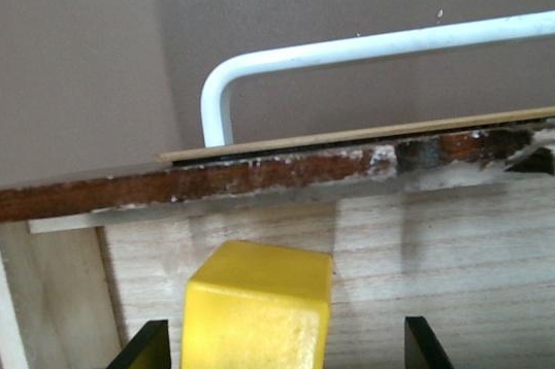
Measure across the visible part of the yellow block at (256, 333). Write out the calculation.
Actual span ≈ 4.8 cm
Edge pixels: (184, 323), (325, 344)
Span in pixels = √((325 − 184)² + (344 − 323)²) = 143 px
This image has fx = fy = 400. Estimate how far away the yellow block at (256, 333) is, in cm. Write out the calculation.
Depth = focal length × actual span / span in pixels = 400 × 4.8 / 143 = 13.4 cm
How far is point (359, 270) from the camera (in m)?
0.18
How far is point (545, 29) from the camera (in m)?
0.13
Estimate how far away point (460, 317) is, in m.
0.18
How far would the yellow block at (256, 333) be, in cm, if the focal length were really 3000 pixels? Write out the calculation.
Depth = focal length × actual span / span in pixels = 3000 × 4.8 / 143 = 100.7 cm
